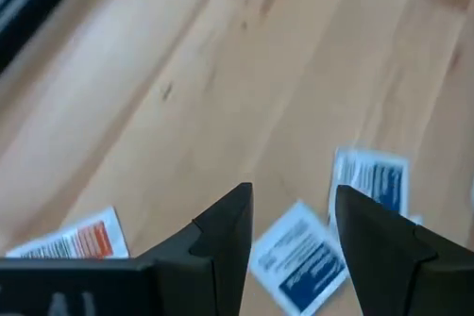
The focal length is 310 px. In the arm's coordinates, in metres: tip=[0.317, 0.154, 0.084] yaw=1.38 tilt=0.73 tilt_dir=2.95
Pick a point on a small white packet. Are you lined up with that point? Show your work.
Small white packet: at (298, 268)
Spot straight below the gripper: (288, 230)
Error right in the picture ~ 0.006 m
Error up in the picture ~ -0.021 m
Picture right, in the arm's axes = (cos(yaw), sin(yaw)) = (cos(1.38), sin(1.38)) = (0.190, 0.982)
Picture up, in the arm's axes = (-sin(yaw), cos(yaw)) = (-0.982, 0.190)
Move = error right * picture right + error up * picture up = 0.006 * (0.190, 0.982) + (-0.021) * (-0.982, 0.190) = (0.022, 0.002) m
Goal = tip + move = (0.317, 0.154) + (0.022, 0.002) = (0.339, 0.156) m
Length of the move = sqrt(0.022**2 + 0.002**2) = 0.022 m
Lined up (within 0.02 m)? 0.022 >= 0.02, so no
